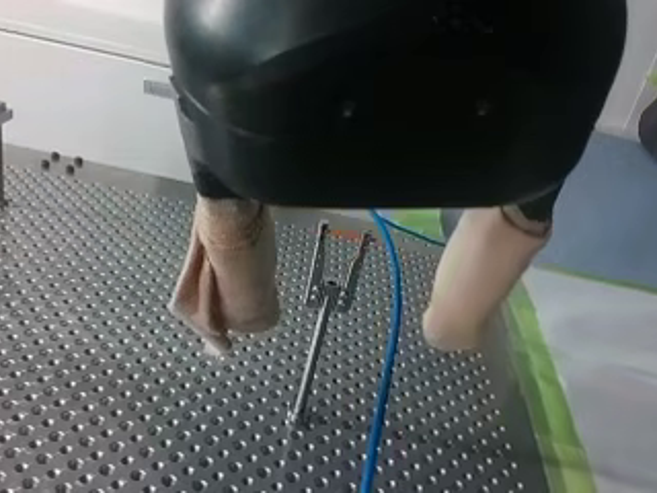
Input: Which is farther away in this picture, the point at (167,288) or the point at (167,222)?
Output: My answer is the point at (167,222).
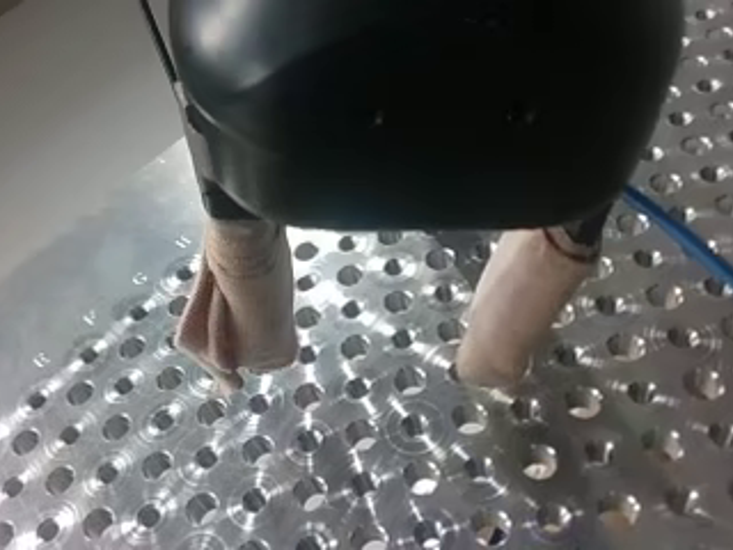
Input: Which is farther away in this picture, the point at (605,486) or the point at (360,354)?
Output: My answer is the point at (360,354).
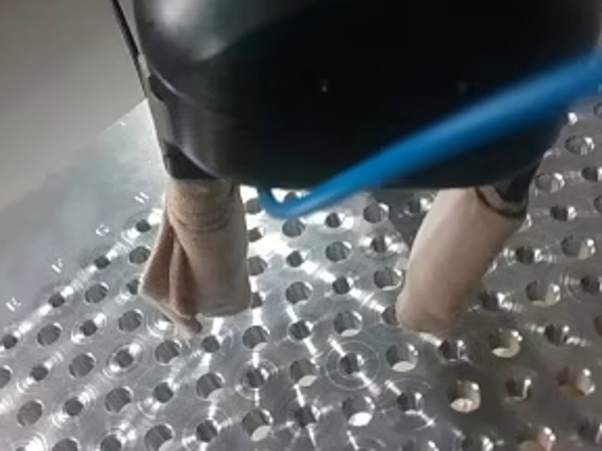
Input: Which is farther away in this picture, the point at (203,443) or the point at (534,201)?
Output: My answer is the point at (534,201).
